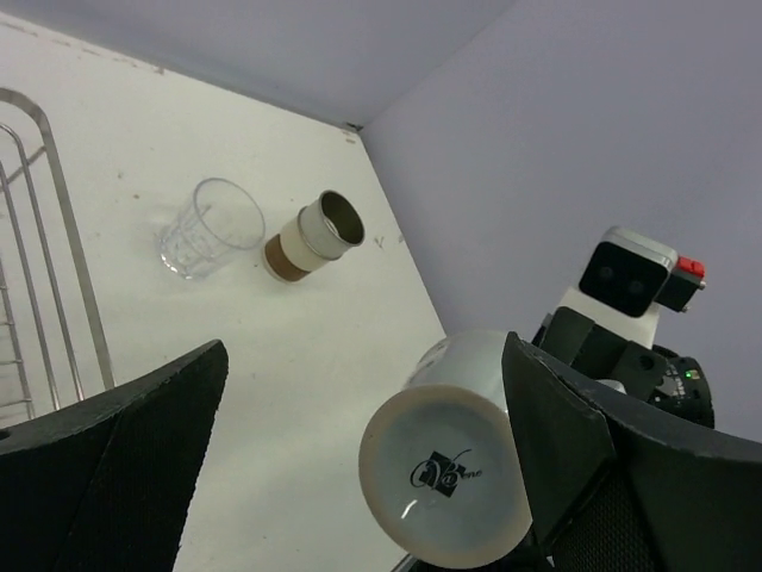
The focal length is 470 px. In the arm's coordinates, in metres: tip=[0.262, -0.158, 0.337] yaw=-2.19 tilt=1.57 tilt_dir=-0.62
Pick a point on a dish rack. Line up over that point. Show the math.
Dish rack: at (41, 352)
Where the gripper would land: (21, 544)
Offset right in the image ~ -0.049 m, ignoring height (the point only appears right of the landing spot because of the viewpoint)
Offset up in the image ~ 0.129 m
Image right, in the arm's axes = (cos(yaw), sin(yaw)) = (cos(-2.19), sin(-2.19)) = (-0.580, -0.814)
Image up, in the arm's axes = (-sin(yaw), cos(yaw)) = (0.814, -0.580)
Move = offset right * image right + offset up * image up = -0.049 * (-0.580, -0.814) + 0.129 * (0.814, -0.580) = (0.133, -0.035) m
Goal = tip + move = (0.262, -0.158) + (0.133, -0.035) = (0.395, -0.193) m
Distance to move = sqrt(0.133**2 + (-0.035)**2) = 0.138 m
Already lined up (within 0.02 m)? 0.138 >= 0.02, so no
